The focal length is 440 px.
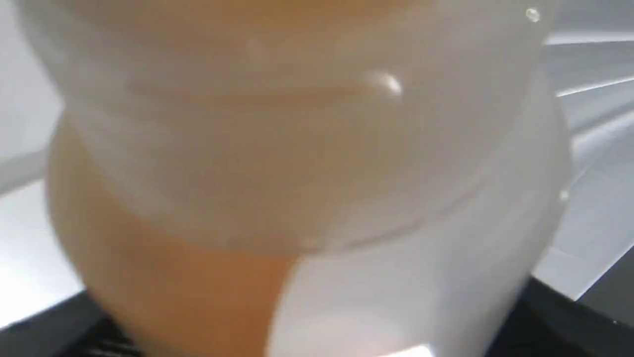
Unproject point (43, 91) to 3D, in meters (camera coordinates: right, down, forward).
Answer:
(-0.175, -0.049, 0.285)

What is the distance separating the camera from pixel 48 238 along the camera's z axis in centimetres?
36.8

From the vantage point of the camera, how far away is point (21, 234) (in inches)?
13.18

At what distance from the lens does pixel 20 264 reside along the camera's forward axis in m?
0.35

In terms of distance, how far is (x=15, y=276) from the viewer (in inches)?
13.80

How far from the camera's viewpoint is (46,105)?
0.29m

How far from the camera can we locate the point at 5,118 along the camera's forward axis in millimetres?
267

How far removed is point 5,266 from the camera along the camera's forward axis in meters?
0.34

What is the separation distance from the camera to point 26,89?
0.27 metres

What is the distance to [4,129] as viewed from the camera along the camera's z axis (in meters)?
0.27

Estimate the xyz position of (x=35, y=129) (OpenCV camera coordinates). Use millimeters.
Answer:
(-186, -25, 295)
